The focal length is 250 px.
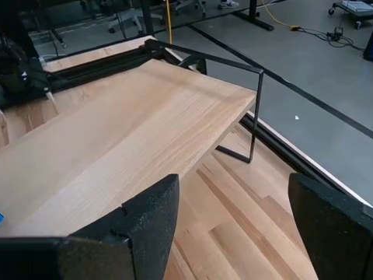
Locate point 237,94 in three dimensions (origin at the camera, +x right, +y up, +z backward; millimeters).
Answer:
(71, 62, -339)

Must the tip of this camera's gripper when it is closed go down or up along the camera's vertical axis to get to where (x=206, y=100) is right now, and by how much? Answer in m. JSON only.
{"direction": "up", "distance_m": 0.071}

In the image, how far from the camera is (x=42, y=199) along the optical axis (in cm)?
24.8

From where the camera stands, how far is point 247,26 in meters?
3.08

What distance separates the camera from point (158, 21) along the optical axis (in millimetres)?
3262

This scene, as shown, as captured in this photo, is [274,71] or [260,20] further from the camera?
[260,20]

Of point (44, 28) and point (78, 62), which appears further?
point (44, 28)

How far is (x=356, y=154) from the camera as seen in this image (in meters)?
1.48

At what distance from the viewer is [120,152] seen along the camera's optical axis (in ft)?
0.93

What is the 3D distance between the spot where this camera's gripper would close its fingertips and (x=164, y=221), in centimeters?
3.9

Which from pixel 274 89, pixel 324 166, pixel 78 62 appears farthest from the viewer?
pixel 274 89

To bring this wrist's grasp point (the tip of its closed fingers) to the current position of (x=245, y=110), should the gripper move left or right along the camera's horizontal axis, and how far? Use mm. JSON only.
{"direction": "right", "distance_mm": 54}

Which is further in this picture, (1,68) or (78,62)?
(78,62)

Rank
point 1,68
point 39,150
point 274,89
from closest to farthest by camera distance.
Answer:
point 39,150
point 1,68
point 274,89

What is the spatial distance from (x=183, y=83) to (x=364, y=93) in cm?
215.2

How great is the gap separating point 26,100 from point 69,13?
3.49 metres

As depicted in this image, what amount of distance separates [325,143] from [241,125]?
132.0cm

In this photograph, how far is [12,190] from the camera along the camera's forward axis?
258 millimetres

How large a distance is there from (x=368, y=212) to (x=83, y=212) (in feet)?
0.73

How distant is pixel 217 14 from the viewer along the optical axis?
3.36 m

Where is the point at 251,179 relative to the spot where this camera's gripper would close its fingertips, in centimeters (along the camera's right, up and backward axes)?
(8.7, -4.9, -30.8)

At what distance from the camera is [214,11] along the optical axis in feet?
11.15

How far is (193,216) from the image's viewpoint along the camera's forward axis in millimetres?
380

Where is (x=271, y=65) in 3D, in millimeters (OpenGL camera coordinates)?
(825, 725, -2354)

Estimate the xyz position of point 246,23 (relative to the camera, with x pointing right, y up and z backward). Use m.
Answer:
(0.779, 1.507, -3.165)

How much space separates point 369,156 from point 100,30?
3.29m

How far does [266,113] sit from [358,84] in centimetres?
91.8
